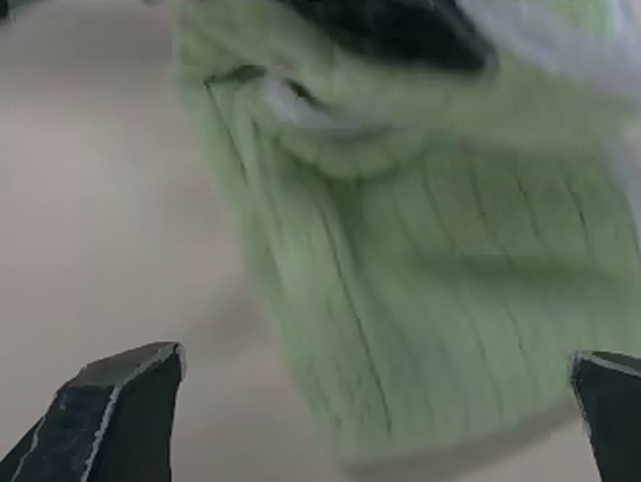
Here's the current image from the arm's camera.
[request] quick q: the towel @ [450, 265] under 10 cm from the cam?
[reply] No.
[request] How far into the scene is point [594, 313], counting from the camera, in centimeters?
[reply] The depth is 23.9 cm.
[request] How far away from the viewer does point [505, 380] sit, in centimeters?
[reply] 22.3 cm or so.
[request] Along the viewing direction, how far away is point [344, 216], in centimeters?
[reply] Its depth is about 23.8 cm.
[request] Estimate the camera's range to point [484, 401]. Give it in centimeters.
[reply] Around 21.9 cm.
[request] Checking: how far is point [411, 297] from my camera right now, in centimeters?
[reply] 23.0 cm from the camera.
